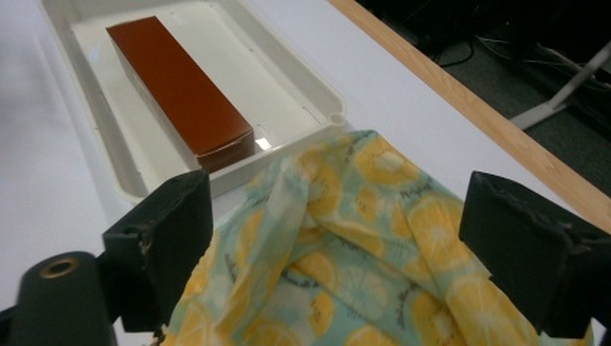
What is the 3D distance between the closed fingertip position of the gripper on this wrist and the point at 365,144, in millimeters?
127

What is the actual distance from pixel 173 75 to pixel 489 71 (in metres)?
1.742

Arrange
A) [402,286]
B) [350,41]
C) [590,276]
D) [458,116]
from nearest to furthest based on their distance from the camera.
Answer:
[590,276]
[402,286]
[458,116]
[350,41]

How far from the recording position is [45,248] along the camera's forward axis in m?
0.226

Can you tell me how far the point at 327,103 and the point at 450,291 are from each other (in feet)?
0.664

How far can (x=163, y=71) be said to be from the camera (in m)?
0.266

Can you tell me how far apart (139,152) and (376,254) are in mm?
224

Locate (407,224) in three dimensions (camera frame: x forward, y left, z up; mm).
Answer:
(232, -77, -38)

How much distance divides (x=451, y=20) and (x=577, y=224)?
5.898ft

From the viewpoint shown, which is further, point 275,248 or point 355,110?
point 355,110

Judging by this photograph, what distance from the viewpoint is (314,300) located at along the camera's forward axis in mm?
227

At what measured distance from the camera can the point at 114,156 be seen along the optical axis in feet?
0.812

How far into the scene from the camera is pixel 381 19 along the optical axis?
1449 mm

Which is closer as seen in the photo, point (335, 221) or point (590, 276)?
point (590, 276)

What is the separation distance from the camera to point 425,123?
35.9cm

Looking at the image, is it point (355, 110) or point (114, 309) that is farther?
point (355, 110)

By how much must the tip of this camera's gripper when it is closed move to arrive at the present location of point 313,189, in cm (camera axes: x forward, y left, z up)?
(12.5, 0.2, -0.4)

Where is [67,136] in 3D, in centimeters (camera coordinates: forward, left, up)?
(28.4, 21.7, 3.4)

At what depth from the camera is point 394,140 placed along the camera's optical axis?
1.107 ft

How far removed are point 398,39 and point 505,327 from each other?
43.3 centimetres

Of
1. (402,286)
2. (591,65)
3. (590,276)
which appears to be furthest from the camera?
(591,65)

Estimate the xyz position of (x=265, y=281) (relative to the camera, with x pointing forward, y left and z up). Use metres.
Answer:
(0.178, 0.022, -0.061)

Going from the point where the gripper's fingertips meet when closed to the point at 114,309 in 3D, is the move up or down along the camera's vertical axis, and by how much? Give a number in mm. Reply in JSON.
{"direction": "down", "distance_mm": 20}

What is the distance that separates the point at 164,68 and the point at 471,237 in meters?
0.269

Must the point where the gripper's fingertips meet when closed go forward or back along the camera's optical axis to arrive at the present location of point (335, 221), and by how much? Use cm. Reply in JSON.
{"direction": "forward", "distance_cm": 11.9}

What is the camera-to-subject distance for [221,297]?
0.625 feet

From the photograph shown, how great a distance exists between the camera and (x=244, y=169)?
248 millimetres
